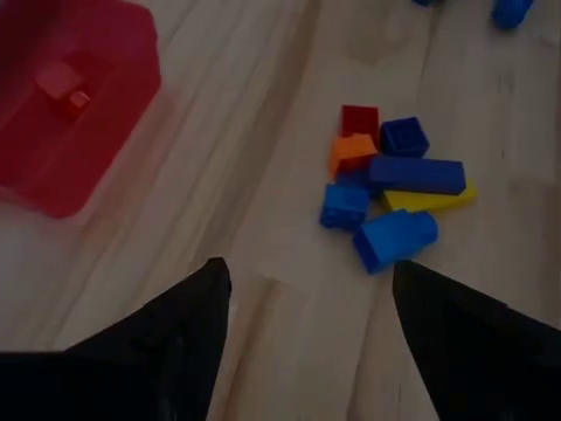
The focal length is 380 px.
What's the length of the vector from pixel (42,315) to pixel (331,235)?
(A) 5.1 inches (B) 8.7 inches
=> B
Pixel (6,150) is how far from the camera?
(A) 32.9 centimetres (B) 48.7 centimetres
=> A
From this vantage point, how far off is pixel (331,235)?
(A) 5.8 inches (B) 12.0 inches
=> B
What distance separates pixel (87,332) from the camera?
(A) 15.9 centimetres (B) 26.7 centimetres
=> B
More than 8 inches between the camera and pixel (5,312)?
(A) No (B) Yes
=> B
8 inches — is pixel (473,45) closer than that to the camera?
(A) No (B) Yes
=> A
